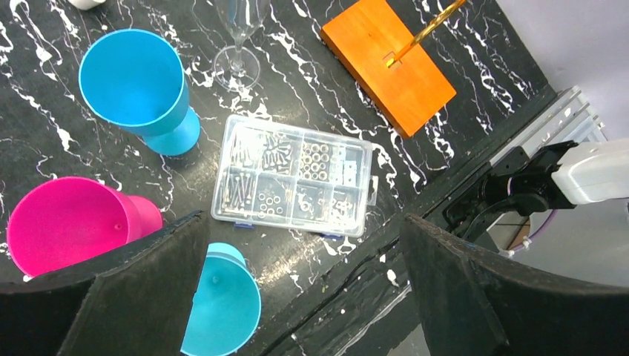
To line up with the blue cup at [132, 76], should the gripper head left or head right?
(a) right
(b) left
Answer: b
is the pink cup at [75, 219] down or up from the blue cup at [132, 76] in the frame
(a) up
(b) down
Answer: b
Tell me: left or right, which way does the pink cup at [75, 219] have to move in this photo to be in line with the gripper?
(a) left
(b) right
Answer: b
